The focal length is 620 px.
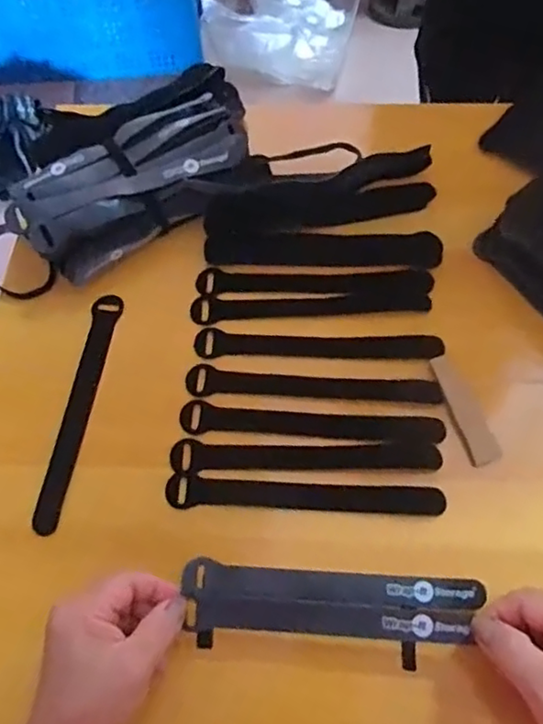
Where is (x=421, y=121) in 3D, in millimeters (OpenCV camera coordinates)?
(137, -219, 564)

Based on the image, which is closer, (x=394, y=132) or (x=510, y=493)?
(x=510, y=493)

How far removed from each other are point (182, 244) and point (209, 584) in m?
0.276

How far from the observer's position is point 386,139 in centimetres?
55.8

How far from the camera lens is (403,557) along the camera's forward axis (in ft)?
1.416

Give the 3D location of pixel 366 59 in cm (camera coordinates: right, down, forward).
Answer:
(22.1, -70.5, 143.7)

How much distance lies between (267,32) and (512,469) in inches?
40.99

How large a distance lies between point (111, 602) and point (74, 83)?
130.7 centimetres

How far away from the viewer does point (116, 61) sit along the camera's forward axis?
1.342m

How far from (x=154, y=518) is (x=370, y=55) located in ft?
4.247

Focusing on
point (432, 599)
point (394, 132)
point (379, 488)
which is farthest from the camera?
point (394, 132)

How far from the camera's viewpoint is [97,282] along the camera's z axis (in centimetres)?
51.8

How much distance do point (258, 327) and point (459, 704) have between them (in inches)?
11.77

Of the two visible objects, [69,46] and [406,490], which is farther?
[69,46]

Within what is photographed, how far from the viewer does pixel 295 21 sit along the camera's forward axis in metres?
1.193

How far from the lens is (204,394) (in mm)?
490

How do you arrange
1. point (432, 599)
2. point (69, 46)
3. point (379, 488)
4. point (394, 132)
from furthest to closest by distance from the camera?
1. point (69, 46)
2. point (394, 132)
3. point (379, 488)
4. point (432, 599)

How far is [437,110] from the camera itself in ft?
1.869

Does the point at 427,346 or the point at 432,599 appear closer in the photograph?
the point at 432,599

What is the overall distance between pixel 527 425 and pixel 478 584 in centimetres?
12.2

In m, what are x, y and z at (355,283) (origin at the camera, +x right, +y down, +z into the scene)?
(0.072, -0.067, 0.531)

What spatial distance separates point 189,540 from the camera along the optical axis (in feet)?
1.644

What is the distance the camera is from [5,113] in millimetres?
1199
